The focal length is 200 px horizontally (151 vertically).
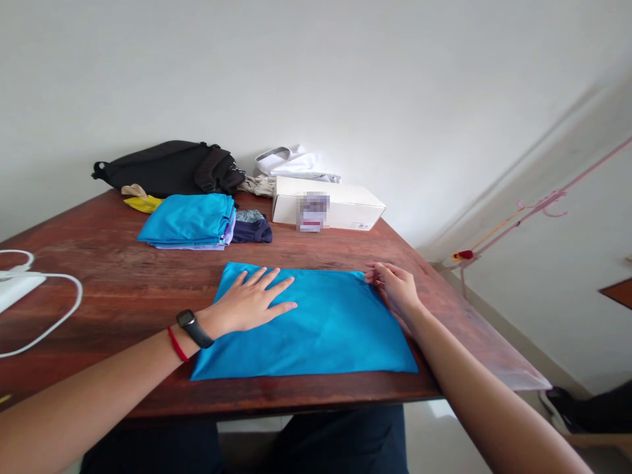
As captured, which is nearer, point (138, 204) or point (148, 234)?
point (148, 234)

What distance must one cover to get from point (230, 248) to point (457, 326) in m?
0.536

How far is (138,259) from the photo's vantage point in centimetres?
39.4

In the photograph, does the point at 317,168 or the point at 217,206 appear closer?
the point at 217,206

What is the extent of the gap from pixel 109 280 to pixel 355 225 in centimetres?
64.4

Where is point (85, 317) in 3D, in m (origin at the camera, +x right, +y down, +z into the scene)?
(-0.352, 0.163, 0.273)

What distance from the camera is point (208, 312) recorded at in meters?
0.277

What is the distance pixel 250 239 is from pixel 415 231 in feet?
4.442

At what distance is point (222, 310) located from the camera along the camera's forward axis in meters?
0.286

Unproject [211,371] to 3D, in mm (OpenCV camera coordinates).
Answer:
(-137, 233, 256)

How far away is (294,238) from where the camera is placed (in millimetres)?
582

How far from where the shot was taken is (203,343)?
248 millimetres

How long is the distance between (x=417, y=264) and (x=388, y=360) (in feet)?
1.178

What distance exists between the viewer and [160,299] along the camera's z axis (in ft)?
1.093

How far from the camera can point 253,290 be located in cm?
34.3

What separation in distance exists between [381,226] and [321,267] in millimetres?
398

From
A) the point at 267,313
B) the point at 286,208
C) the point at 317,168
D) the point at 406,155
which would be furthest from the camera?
the point at 406,155

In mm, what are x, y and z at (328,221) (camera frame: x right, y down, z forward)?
(36, -61, 628)

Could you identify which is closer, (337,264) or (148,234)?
(148,234)

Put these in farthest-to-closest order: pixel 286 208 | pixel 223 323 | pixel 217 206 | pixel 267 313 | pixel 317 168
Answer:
1. pixel 317 168
2. pixel 286 208
3. pixel 217 206
4. pixel 267 313
5. pixel 223 323

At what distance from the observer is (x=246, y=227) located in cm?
55.0

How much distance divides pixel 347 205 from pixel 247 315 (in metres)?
0.490

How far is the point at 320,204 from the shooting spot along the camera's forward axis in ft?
1.989
